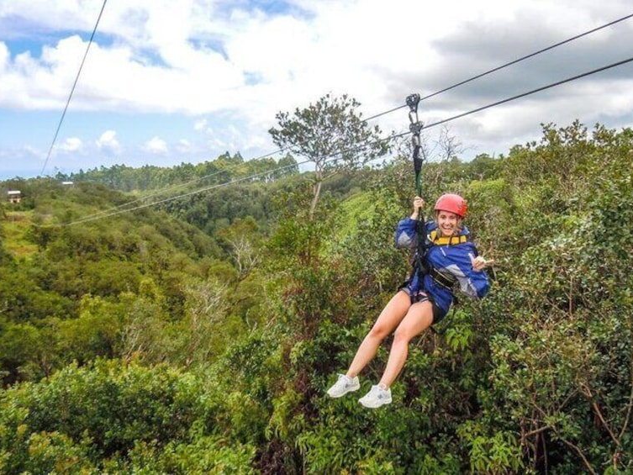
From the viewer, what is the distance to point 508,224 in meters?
6.31

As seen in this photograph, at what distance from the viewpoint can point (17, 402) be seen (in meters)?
6.40

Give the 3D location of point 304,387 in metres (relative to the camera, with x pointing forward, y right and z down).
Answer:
(6.04, -0.15, 1.96)

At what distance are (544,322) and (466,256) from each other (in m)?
1.38

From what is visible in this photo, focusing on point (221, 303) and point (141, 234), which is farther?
point (141, 234)

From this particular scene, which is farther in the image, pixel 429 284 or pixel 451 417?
pixel 451 417

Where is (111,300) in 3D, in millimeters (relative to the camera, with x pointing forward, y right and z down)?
(29331, -12984, 3992)

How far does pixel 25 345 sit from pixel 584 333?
72.9 ft

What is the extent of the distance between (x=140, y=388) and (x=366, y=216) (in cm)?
444

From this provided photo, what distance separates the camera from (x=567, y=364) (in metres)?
3.97

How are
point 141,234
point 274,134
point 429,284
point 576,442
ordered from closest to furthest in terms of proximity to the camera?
point 429,284 → point 576,442 → point 274,134 → point 141,234

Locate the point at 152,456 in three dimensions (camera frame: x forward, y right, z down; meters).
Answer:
(5.83, -2.06, 2.75)

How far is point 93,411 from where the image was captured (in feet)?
22.2

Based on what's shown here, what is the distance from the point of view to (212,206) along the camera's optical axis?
70.5 m

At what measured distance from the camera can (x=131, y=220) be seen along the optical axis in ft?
181

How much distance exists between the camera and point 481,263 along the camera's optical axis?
371 cm

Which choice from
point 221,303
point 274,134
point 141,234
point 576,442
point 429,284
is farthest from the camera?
point 141,234

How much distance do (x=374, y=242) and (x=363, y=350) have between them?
2.50 m

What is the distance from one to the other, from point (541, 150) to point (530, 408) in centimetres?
775

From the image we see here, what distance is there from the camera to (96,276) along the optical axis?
34.5 metres

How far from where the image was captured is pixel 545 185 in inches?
287

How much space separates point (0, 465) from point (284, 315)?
138 inches

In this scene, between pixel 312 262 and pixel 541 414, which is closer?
pixel 541 414
